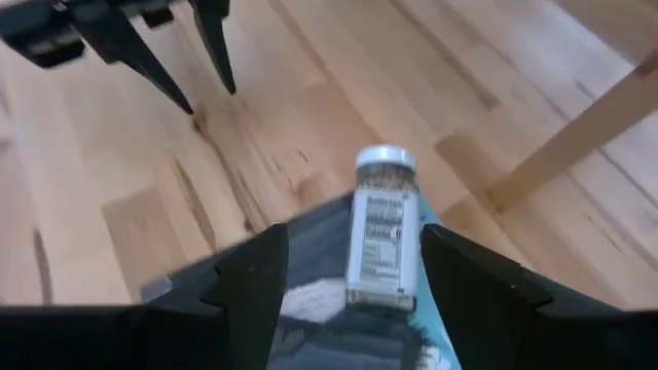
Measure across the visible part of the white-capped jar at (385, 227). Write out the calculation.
Physical span ≈ 10.2 cm
Endpoints: (379, 305), (393, 146)
Apparent span = √((393 − 379)² + (305 − 146)²) = 160 px
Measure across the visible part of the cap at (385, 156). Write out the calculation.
Physical span ≈ 4.0 cm
Endpoints: (358, 155), (416, 158)
Apparent span = √((416 − 358)² + (158 − 155)²) = 58 px
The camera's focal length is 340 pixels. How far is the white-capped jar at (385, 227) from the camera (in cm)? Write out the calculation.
Depth = focal length × physical span ÷ apparent span = 340 × 10.2 ÷ 160 = 21.7 cm
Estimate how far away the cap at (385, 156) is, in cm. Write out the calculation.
Depth = focal length × physical span ÷ apparent span = 340 × 4.0 ÷ 58 = 23.4 cm
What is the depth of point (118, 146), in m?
0.28
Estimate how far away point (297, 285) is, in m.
0.23
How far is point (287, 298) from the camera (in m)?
0.23
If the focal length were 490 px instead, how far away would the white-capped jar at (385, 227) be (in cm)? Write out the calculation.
Depth = focal length × physical span ÷ apparent span = 490 × 10.2 ÷ 160 = 31.2 cm
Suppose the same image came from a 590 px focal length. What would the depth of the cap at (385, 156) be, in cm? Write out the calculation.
Depth = focal length × physical span ÷ apparent span = 590 × 4.0 ÷ 58 = 40.7 cm
